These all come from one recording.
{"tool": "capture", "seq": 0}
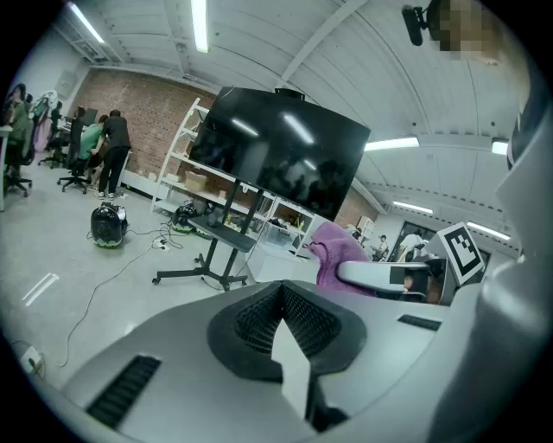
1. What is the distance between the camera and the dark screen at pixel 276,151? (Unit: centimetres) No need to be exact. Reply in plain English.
About 82 centimetres.
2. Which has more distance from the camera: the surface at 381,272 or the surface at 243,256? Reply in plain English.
The surface at 243,256 is the farther one.
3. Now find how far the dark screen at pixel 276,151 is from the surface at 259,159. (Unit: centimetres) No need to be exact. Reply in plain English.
13 centimetres or so.
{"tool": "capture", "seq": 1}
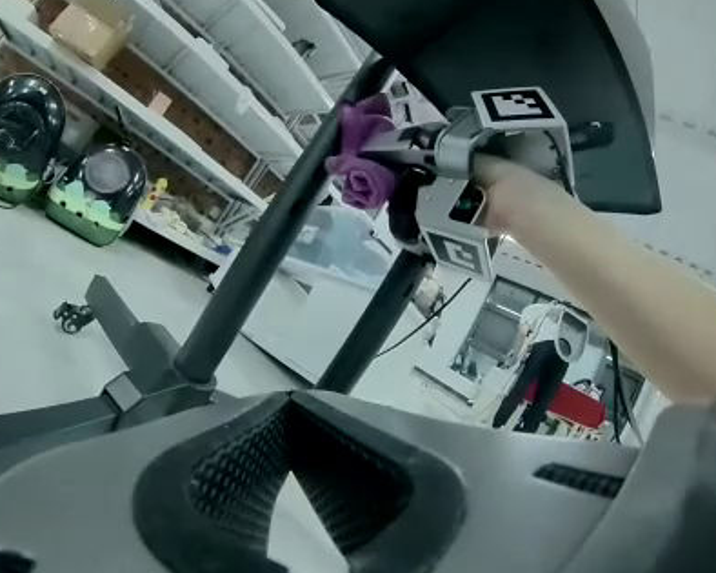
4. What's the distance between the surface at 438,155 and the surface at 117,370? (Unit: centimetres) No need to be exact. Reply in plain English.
Around 55 centimetres, point to point.
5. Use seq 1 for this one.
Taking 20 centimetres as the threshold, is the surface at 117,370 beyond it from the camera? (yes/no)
Yes
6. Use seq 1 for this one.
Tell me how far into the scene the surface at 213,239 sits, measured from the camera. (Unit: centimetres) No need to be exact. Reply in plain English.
154 centimetres from the camera.
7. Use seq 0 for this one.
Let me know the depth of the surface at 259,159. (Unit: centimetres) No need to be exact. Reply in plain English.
The surface at 259,159 sits about 84 centimetres away.
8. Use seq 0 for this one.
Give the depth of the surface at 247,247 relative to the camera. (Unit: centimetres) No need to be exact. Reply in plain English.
Its depth is about 83 centimetres.
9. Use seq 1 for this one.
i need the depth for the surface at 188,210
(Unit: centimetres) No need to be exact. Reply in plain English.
Roughly 169 centimetres.
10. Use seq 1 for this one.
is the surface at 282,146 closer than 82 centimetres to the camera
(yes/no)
No
